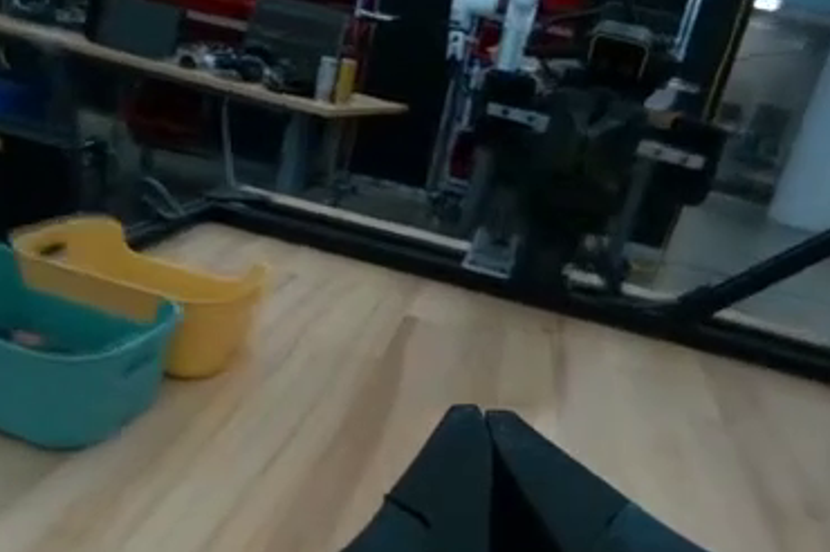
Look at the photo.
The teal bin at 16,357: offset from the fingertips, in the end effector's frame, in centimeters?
The TCP reaches the teal bin at 16,357 after a tool-frame translation of 20.2 cm left, 8.3 cm down and 22.3 cm forward.

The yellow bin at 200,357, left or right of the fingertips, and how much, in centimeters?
14.8 cm left to line up with the yellow bin at 200,357.

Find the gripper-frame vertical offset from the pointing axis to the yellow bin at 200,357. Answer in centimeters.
The TCP, moving up or down in gripper coordinates to center on the yellow bin at 200,357, needs to go 13.0 cm down.

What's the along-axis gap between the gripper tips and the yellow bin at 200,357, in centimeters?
Estimated 33.2 cm.

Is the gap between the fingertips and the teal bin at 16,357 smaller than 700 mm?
Yes.

